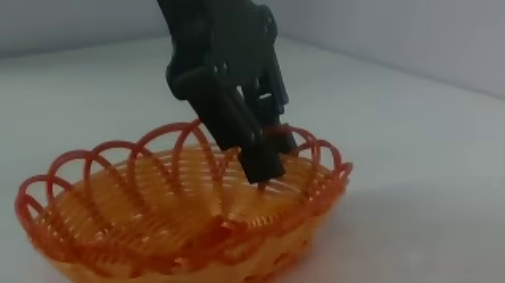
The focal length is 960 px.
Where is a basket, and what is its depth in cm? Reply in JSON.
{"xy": [161, 229], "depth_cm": 46.1}
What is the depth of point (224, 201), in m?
0.474
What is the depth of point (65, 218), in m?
0.442
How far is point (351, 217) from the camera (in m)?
0.503
